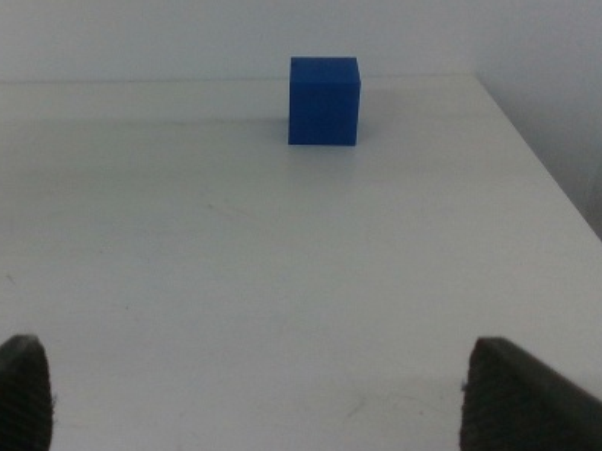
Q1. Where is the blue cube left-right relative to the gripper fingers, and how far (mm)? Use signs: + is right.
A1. 66

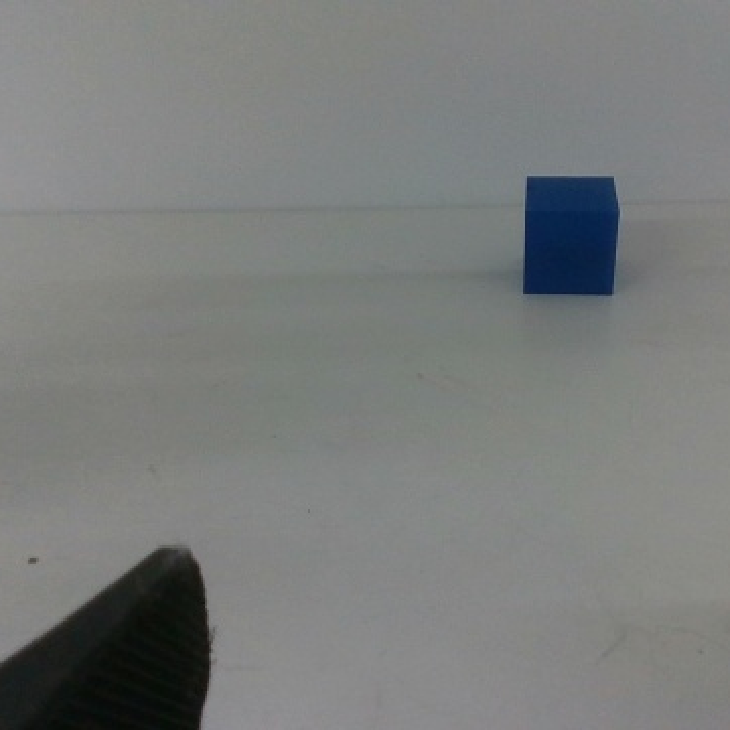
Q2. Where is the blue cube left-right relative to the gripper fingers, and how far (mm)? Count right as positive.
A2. 66

